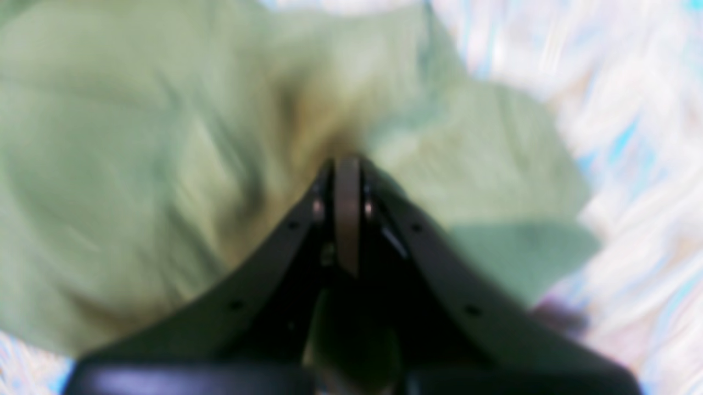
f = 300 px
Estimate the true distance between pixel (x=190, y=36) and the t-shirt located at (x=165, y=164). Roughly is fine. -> around 6 centimeters
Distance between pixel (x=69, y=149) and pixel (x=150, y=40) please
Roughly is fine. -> around 7 centimeters
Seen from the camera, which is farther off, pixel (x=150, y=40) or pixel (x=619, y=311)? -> pixel (x=150, y=40)
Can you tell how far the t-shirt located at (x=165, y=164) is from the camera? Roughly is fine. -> around 14 centimeters
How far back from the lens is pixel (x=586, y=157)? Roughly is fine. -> around 11 centimeters
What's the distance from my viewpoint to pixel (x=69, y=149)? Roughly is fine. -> around 15 centimeters
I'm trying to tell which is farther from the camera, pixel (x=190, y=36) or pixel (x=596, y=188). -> pixel (x=190, y=36)
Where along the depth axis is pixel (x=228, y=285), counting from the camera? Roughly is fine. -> around 6 centimeters
